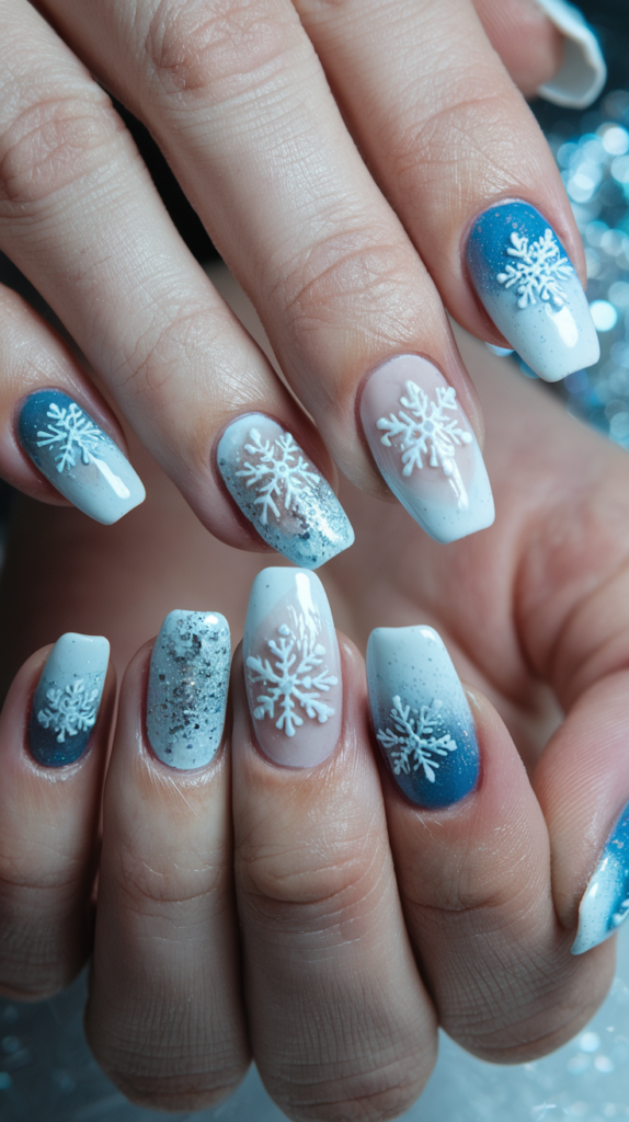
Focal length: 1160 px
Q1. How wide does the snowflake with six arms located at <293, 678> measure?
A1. The real width of the snowflake with six arms located at <293, 678> is roughly 0.9 cm.

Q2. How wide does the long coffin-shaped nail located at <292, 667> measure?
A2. The real width of the long coffin-shaped nail located at <292, 667> is roughly 0.9 cm.

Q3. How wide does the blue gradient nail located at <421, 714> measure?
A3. The real width of the blue gradient nail located at <421, 714> is roughly 0.9 cm.

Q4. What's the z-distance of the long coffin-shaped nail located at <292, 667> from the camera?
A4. From where the picture was taken, the long coffin-shaped nail located at <292, 667> is about 11.4 cm away.

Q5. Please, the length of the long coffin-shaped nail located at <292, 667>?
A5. The real-world length of the long coffin-shaped nail located at <292, 667> comes to approximately 2.0 cm.

